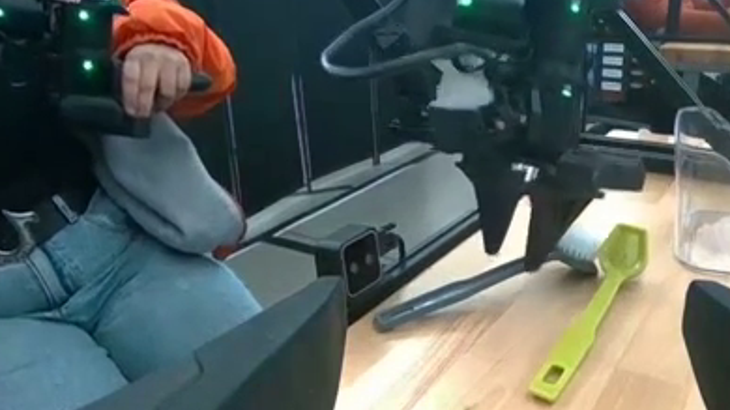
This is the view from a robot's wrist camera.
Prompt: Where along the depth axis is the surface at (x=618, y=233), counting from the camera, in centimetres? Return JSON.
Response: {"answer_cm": 47.3}

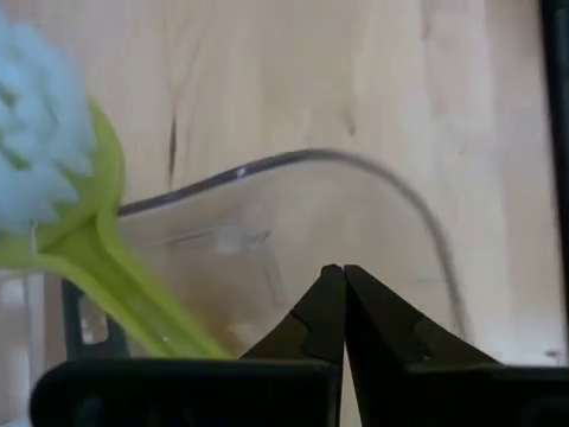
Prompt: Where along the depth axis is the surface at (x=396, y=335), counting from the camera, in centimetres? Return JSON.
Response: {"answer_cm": 6.5}

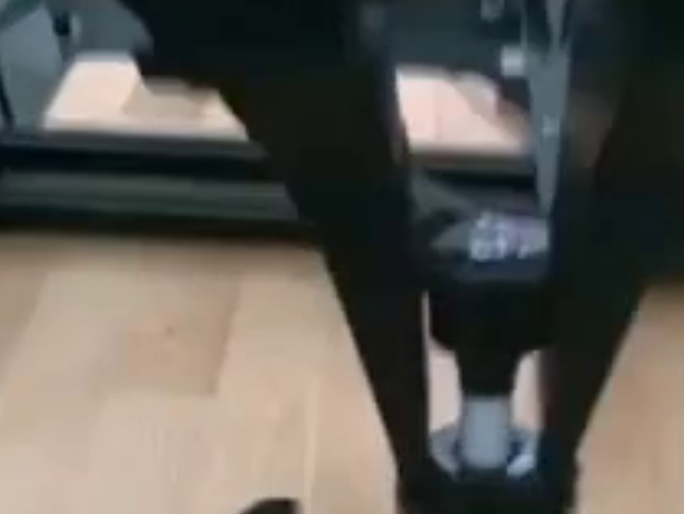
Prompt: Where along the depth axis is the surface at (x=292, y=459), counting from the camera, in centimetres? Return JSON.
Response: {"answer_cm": 43.1}

